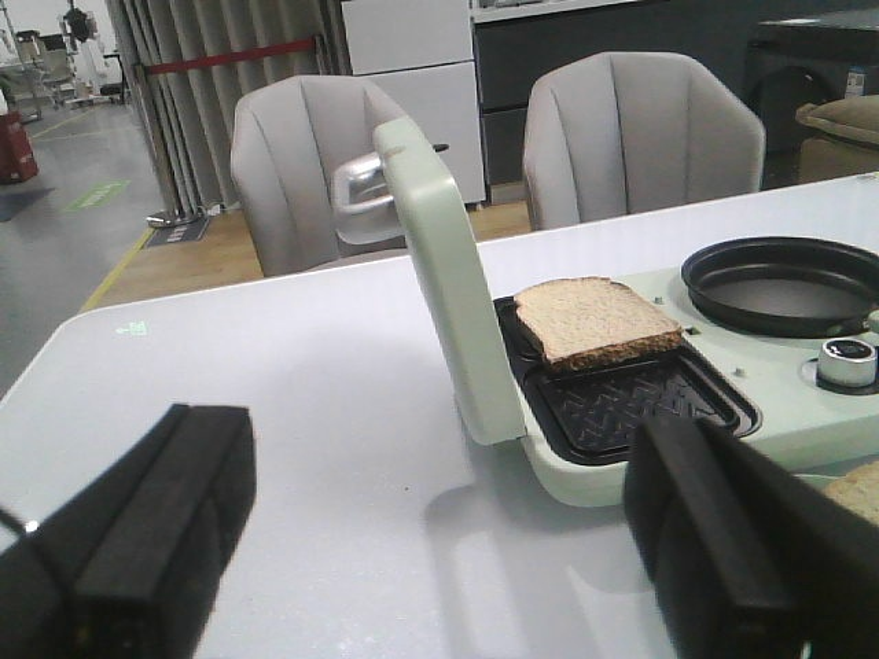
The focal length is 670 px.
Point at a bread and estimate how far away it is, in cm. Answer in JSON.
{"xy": [591, 321], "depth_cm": 53.4}
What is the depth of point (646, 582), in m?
0.392
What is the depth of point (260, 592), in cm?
42.2
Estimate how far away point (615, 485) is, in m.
0.402
